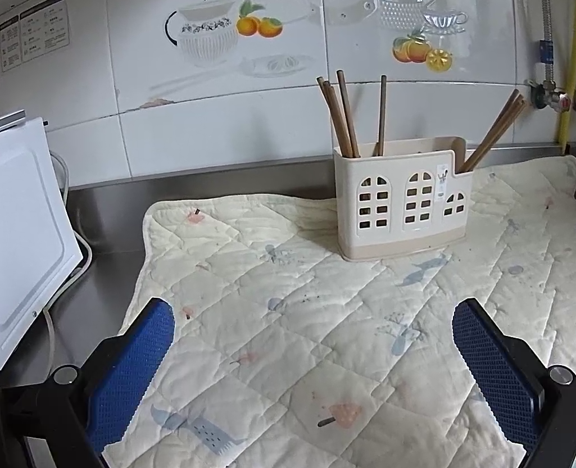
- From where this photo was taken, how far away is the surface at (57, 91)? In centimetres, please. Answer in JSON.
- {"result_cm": 45.1}
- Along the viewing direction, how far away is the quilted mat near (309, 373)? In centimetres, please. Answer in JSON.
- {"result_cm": 30.0}
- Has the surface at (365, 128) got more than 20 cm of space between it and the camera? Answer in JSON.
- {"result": true}
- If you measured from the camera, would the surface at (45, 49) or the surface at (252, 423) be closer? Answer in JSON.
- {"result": "surface at (252, 423)"}
